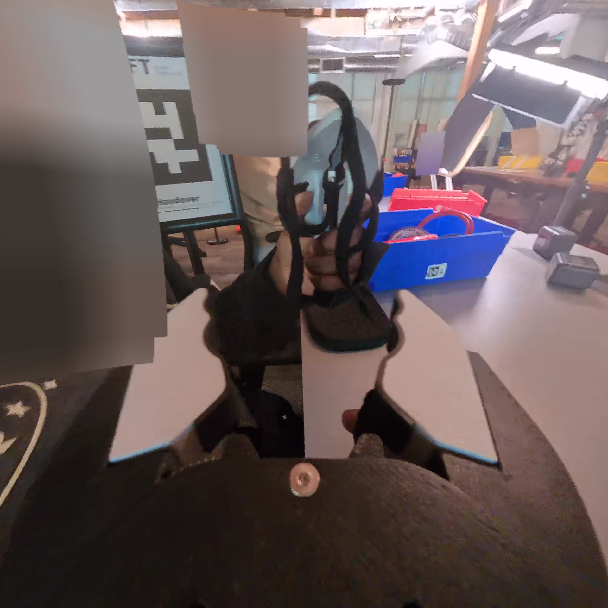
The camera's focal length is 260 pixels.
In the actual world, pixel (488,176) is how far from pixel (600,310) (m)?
2.85
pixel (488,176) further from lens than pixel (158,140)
Yes
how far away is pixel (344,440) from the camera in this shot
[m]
0.26
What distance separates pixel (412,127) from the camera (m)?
3.51
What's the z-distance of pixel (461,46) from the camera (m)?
4.56
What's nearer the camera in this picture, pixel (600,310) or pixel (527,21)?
pixel (600,310)
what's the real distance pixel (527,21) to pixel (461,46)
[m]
0.99
